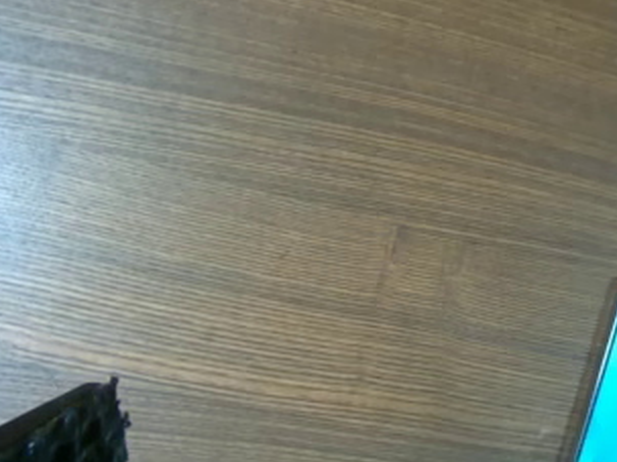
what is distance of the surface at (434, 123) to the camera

It's 35.1 centimetres away.

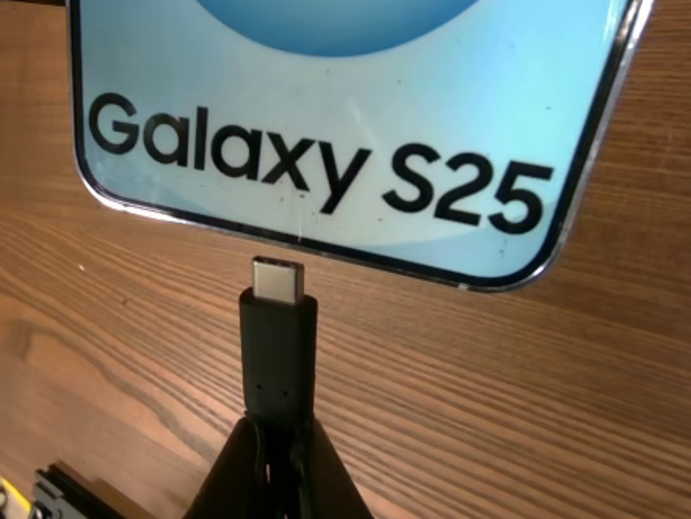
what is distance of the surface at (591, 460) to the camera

It's 27.2 centimetres away.

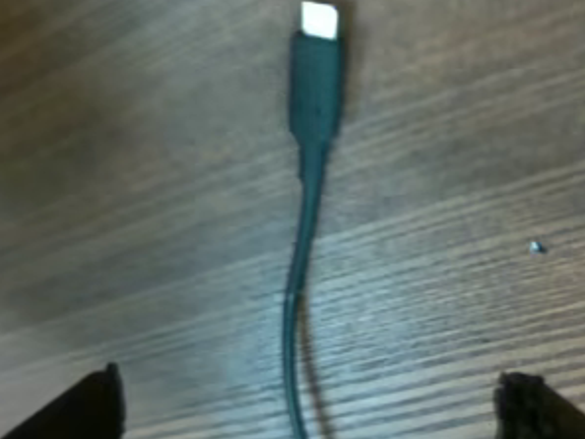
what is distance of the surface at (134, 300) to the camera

It's 18.7 centimetres away.

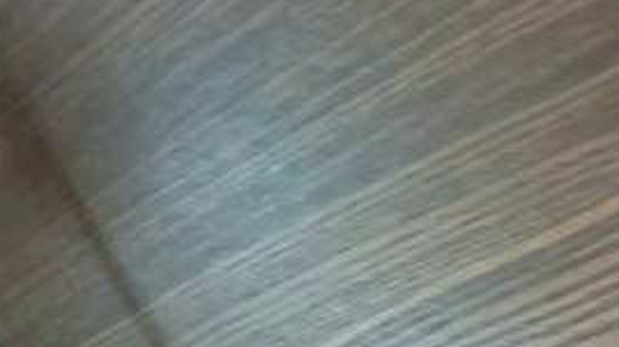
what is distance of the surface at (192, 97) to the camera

It's 19.5 centimetres away.

